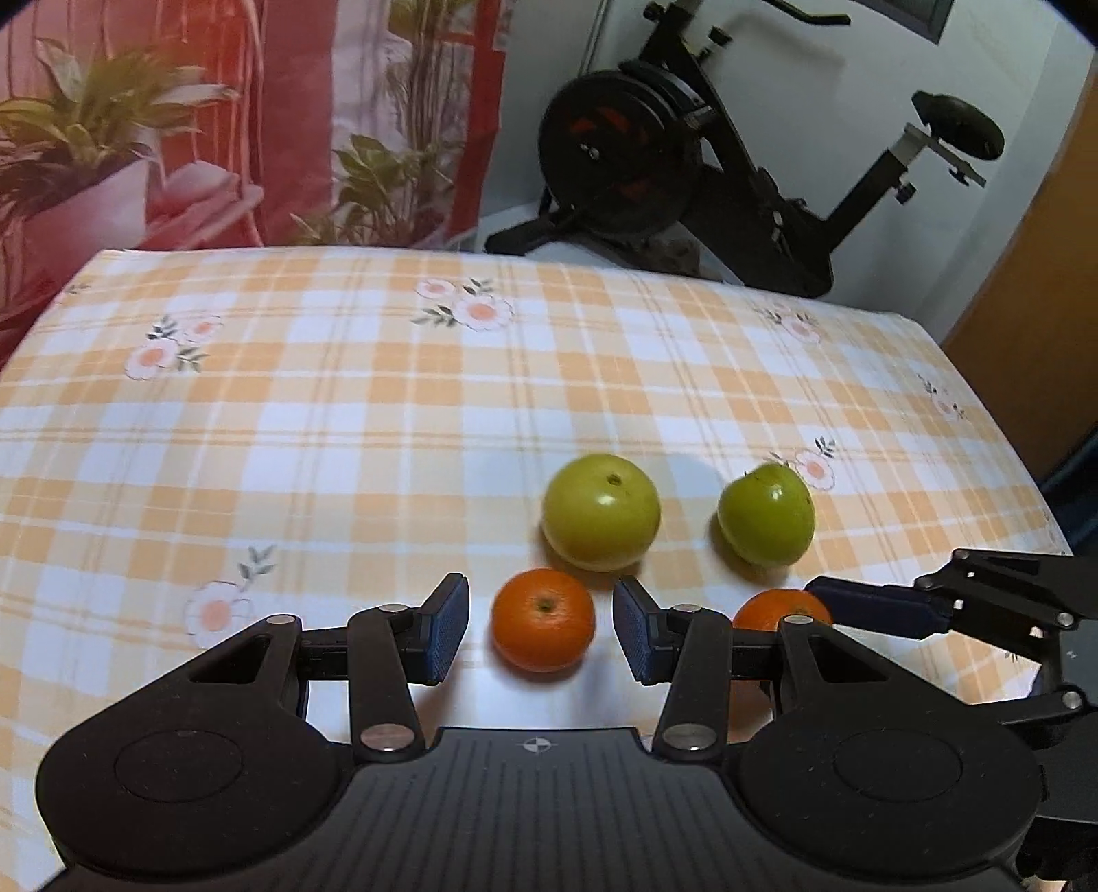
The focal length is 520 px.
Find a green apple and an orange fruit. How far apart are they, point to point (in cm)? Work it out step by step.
Green apple: pixel (600, 506), depth ≈ 18.9 cm
Orange fruit: pixel (543, 615), depth ≈ 16.8 cm
Offset in the image plane ≈ 4.1 cm
Depth offset = 18.9 - 16.8 = 2.1 cm
Total distance = sqrt(offset in the image plane^2 + depth offset^2) = sqrt(4.1^2 + 2.1^2) = 4.6 cm
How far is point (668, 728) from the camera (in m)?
0.06
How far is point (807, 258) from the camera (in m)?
0.96
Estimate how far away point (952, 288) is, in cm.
93.8
